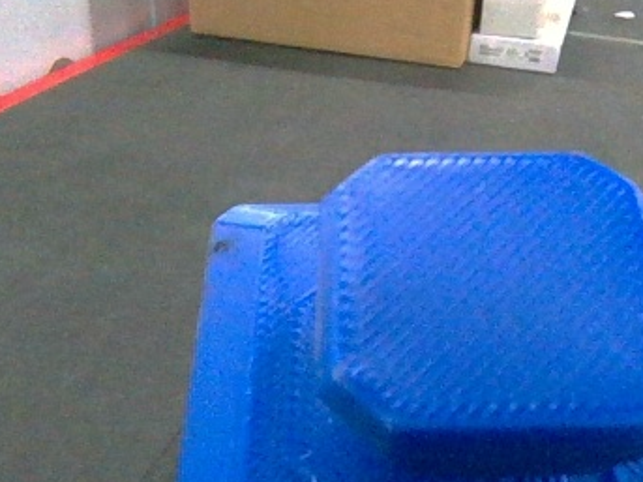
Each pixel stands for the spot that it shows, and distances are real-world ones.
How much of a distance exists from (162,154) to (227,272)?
788 mm

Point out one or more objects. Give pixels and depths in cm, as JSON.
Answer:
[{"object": "blue printed block", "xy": [497, 394], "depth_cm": 6.1}]

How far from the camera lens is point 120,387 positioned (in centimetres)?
49.1

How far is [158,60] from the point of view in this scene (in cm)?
115.5

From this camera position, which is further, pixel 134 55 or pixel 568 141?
pixel 134 55

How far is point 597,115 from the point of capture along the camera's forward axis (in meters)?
1.011

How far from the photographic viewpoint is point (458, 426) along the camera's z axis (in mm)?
60

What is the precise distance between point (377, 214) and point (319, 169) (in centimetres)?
75.5

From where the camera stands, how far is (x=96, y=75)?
1077mm

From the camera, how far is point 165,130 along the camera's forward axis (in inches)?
35.57

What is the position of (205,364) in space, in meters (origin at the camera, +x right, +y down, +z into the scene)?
(-0.011, 0.011, 0.071)

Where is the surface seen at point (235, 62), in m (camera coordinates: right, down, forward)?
(-0.129, -0.271, 1.162)

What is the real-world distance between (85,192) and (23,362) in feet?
0.909

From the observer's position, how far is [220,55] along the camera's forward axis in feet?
3.906

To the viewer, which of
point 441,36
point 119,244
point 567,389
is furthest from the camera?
point 441,36

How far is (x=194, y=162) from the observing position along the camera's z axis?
0.826m

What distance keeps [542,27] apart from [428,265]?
4.294 ft

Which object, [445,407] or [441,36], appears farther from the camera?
[441,36]
